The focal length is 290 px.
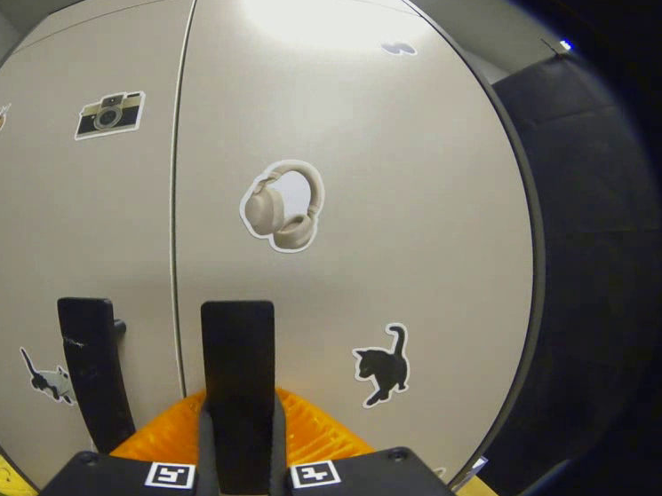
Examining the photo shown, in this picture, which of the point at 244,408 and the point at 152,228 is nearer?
the point at 244,408

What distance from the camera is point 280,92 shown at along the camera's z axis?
15.2 cm

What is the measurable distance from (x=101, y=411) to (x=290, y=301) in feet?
0.39

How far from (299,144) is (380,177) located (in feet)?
0.17

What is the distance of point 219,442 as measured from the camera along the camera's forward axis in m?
0.09

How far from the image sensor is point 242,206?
0.14 m

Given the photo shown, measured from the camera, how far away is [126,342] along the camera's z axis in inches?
4.61

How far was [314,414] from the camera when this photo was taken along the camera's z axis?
10.5 cm

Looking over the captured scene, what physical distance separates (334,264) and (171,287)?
86mm

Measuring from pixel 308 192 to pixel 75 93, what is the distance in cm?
19.1

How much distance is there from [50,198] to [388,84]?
0.803 ft

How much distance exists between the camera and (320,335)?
0.14 meters

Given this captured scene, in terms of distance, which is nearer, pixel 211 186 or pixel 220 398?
pixel 220 398

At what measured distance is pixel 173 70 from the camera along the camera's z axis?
0.14 meters

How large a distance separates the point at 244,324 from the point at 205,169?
3.73 inches

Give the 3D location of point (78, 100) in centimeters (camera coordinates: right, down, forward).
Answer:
(-16.2, -12.7, 11.5)

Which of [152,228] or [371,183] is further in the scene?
[371,183]

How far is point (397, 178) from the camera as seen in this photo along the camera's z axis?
16.4 cm

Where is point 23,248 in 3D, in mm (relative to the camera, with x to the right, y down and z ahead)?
(-185, -3, 98)

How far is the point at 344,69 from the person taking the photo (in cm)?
16.7

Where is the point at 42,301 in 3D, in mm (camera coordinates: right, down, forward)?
(-167, 36, 101)
